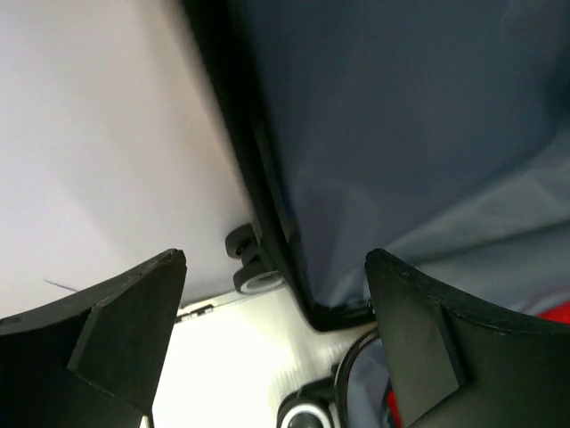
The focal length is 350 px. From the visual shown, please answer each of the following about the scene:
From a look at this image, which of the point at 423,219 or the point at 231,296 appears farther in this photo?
the point at 231,296

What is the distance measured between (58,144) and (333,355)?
32.5 cm

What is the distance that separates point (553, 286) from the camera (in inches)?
11.78

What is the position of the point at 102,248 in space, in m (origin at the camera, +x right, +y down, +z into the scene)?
(-0.155, 0.024, 0.290)

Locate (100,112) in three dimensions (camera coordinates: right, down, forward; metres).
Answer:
(-0.097, -0.055, 0.178)

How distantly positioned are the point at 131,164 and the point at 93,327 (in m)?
0.154

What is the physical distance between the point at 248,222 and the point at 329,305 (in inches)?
4.16

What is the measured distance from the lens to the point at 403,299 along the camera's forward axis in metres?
0.107

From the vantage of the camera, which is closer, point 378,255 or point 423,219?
point 378,255

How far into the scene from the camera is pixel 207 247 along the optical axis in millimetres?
341

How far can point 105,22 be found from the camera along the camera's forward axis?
0.143 metres

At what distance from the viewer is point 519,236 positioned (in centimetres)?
31.1

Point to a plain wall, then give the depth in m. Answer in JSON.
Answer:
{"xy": [89, 134], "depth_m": 0.187}

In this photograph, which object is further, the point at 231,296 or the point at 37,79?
the point at 231,296

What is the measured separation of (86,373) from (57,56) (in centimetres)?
13.6

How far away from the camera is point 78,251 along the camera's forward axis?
0.283 m

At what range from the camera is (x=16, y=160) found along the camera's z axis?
188mm

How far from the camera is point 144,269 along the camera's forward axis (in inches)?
4.62
